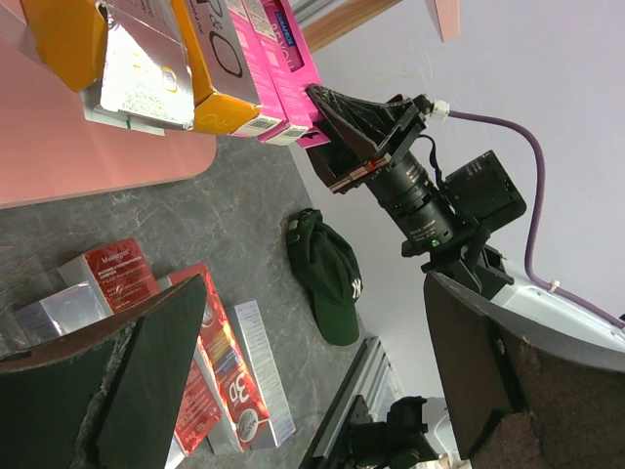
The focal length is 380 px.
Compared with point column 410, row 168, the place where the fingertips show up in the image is lower.
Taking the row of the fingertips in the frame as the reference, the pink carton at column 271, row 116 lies above it.
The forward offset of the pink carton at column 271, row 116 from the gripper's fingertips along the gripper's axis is 15 centimeters.
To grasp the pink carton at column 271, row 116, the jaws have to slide left.
